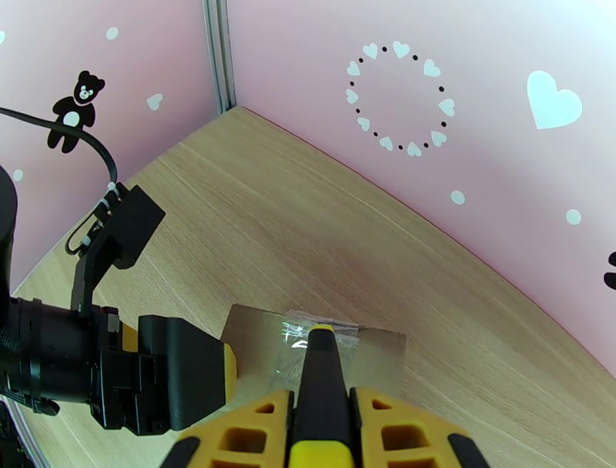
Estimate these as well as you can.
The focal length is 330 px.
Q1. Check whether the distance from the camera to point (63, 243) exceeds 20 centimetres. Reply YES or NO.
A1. YES

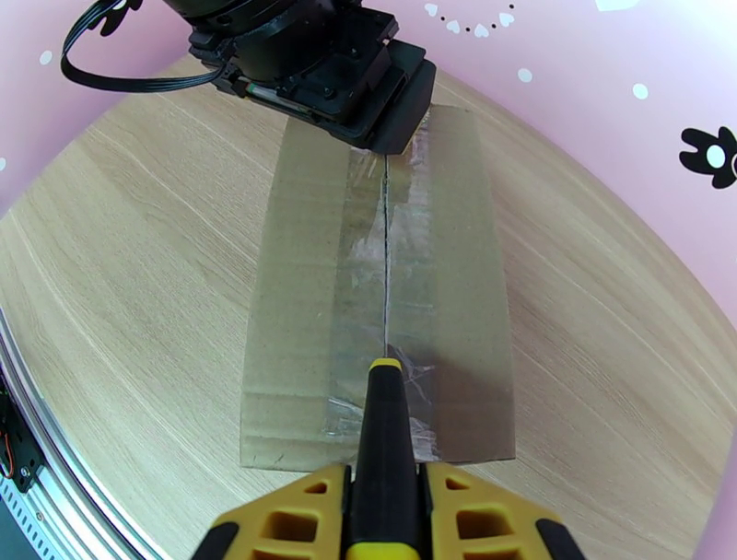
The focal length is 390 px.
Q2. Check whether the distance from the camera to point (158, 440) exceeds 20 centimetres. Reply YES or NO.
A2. YES

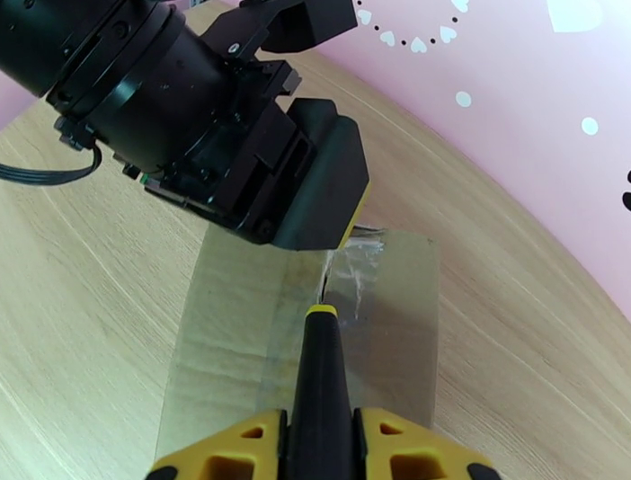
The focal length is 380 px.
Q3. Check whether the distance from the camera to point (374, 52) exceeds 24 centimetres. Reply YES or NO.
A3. YES

